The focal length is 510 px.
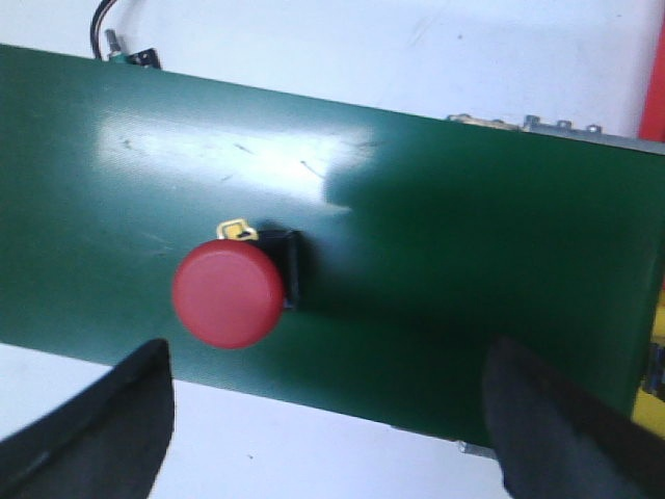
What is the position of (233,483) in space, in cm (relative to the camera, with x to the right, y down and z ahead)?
(-6.1, 15.8, 33.1)

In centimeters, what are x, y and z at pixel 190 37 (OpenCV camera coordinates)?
(-8.3, -12.0, 31.0)

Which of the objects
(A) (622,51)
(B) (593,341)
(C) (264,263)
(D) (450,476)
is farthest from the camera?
(D) (450,476)

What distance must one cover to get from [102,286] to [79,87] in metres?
0.096

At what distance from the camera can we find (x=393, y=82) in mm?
305

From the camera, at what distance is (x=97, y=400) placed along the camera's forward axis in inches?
3.39

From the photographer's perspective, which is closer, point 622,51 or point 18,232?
point 18,232

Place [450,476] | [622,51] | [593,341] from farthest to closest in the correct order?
[450,476]
[622,51]
[593,341]

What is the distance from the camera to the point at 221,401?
0.328 metres

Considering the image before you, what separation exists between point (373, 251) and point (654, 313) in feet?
0.435

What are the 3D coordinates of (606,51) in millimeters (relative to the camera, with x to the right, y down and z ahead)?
(159, -106, 296)

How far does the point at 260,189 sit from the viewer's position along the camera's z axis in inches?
9.65

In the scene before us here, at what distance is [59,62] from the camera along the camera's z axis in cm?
24.6

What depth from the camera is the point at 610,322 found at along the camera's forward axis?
239mm

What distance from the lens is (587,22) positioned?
0.973 ft

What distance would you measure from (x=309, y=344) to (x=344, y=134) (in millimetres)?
102

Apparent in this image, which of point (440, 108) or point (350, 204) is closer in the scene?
point (350, 204)

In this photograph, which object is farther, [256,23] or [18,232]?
[256,23]

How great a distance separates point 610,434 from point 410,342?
171 mm

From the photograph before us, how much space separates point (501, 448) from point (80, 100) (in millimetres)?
235

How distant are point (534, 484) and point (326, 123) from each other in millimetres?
181

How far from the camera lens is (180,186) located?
0.248 m

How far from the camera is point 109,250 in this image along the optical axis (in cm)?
25.2
